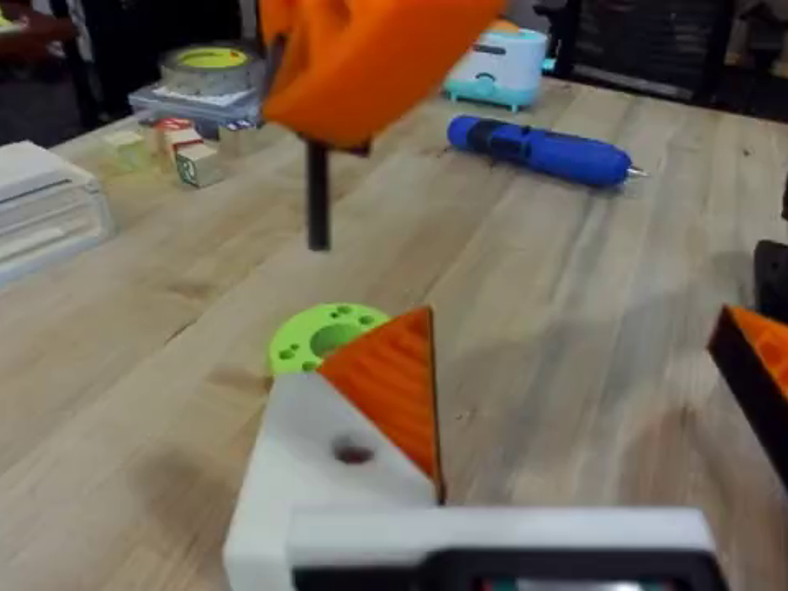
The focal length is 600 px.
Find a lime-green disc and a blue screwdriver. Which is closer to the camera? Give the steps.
Lime-green disc: pixel (329, 325), depth ≈ 40.3 cm
Blue screwdriver: pixel (577, 158), depth ≈ 62.6 cm
Depths: 40.3 < 62.6
Closer to the camera: lime-green disc
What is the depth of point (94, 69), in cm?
242.2
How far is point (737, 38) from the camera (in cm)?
175.3
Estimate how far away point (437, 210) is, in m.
0.58
